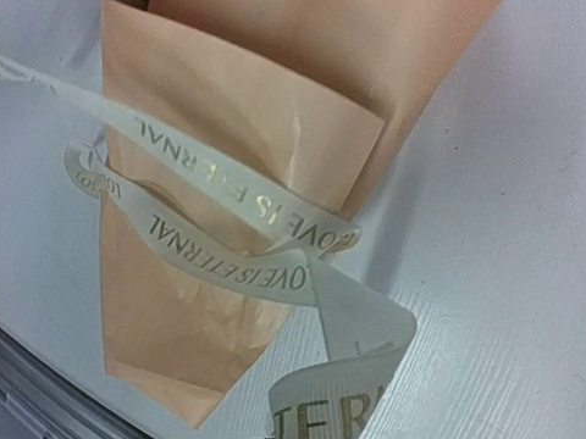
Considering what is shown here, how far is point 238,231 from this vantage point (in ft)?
0.650

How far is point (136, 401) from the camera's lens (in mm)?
348

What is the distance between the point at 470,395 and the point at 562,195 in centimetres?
14.6

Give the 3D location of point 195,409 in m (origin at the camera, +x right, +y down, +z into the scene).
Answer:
(-0.079, 0.156, 0.315)

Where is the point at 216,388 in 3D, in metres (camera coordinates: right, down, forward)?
(-0.056, 0.126, 0.292)

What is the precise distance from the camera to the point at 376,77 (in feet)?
0.665

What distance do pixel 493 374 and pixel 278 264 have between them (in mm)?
171

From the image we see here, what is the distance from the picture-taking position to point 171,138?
0.171 m

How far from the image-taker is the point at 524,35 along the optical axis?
0.788 ft

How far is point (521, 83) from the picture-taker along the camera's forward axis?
24.2cm

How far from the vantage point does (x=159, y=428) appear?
34.0cm

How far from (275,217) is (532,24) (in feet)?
0.741

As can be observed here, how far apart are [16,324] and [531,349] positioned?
1.701 ft

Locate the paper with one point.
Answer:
(260, 98)

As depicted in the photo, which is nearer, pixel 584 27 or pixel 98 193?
pixel 584 27

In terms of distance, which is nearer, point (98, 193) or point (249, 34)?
point (249, 34)

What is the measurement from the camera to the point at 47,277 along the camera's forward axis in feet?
1.271

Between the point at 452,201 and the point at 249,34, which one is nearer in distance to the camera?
the point at 249,34
